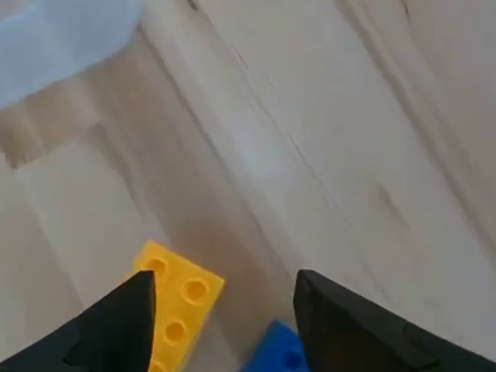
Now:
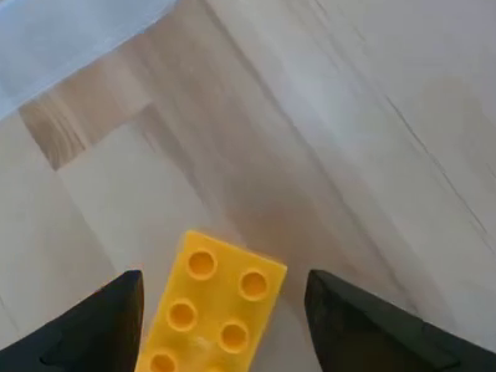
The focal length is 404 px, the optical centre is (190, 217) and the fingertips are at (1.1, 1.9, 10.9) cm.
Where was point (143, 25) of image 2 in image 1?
[102, 58]
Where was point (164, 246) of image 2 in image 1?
[109, 253]
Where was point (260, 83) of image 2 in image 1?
[192, 117]
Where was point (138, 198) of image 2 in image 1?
[86, 203]
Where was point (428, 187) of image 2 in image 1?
[318, 208]
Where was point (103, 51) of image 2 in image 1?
[65, 75]
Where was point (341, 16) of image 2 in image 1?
[256, 68]
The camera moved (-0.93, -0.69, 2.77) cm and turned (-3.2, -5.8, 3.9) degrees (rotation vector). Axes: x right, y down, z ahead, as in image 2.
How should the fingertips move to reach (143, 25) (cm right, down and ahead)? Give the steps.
In image 1: (102, 58)
Lens distortion: small
Corrected for the turn = (102, 58) rotated by (3.2, 5.8, -3.9) degrees = (131, 40)
Shift in y = 40 - 25 = 15 px
Pixels from centre = 40 - 217 = -177 px
Depth = (focal length × move down - pixels from centre × move ahead) / shift = (404 × (-0.69) - (-177) × 2.77) / 15 = (-278.76 - (-490.29)) / 15 = 211.53 / 15 = 14.1 cm
Right of the camera = (x - centre x) × depth / focal length = (143 - 190) × 14.1 / 404 = -1.6 cm
Down from the camera = (y - centre y) × depth / focal length = (25 - 217) × 14.1 / 404 = -6.7 cm
From the fingertips = (right, down, depth) - fingertips = (-1.6, -6.7, 14.1) - (1.1, 1.9, 10.9) = (-2.7, -8.6, 3.2) cm
Between the fingers? no
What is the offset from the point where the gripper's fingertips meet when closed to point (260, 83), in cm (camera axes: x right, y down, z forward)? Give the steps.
In image 1: (192, 117)
Lens distortion: small
Corrected for the turn = (192, 117) rotated by (3.2, 5.8, -3.9) degrees = (226, 91)
Shift in x = 226 - 260 = -34 px
Pixels from centre = 226 - 190 = 36 px
Depth = (focal length × move right - pixels from centre × move ahead) / shift = (404 × (-0.93) - 36 × 2.77) / (-34) = (-375.72 - 99.72) / (-34) = -475.44 / (-34) = 14.0 cm
Right of the camera = (x - centre x) × depth / focal length = (260 - 190) × 14.0 / 404 = 2.4 cm
Down from the camera = (y - centre y) × depth / focal length = (83 - 217) × 14.0 / 404 = -4.6 cm
From the fingertips = (right, down, depth) - fingertips = (2.4, -4.6, 14.0) - (1.1, 1.9, 10.9) = (1.3, -6.5, 3.1) cm
Between the fingers? no
